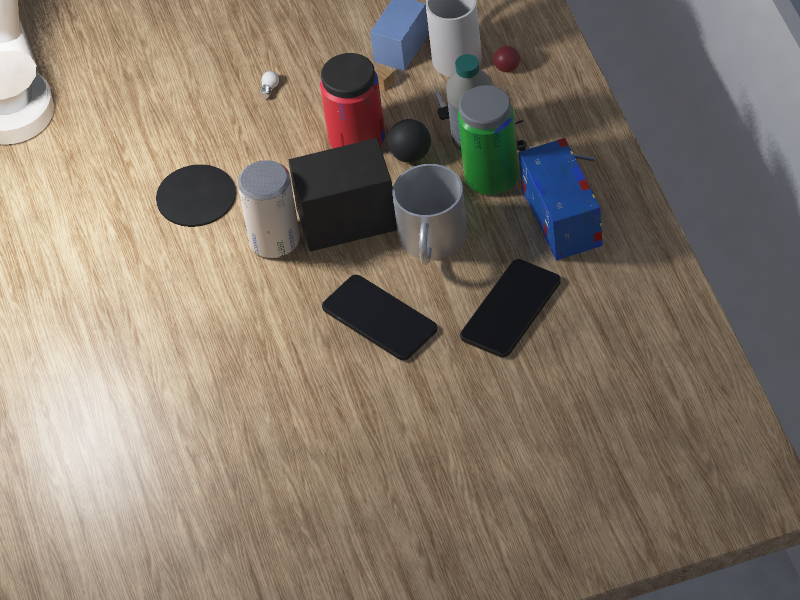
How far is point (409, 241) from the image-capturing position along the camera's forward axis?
161.73 inches

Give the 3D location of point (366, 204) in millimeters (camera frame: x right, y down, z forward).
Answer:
(-42, -121, 4104)

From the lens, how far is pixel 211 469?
12.933 feet

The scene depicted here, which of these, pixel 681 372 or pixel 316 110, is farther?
pixel 316 110

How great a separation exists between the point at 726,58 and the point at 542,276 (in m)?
0.48

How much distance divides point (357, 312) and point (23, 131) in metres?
0.55

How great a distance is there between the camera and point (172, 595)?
3.83 meters

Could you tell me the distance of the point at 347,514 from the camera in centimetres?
388.2

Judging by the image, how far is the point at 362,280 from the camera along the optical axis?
4099 mm

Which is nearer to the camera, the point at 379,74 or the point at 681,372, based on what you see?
the point at 681,372

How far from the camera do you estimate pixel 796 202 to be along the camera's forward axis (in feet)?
13.89

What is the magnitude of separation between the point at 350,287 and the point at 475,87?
0.30m

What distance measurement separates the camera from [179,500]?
3.92 metres

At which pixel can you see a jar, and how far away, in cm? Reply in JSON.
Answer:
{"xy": [351, 100], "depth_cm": 415.5}

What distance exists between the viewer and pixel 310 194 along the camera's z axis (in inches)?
160.55

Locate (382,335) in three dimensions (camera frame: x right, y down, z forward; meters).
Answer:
(-0.022, 0.044, 4.040)

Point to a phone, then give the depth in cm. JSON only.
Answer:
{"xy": [510, 308], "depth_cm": 405.0}

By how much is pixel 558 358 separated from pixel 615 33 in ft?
3.55
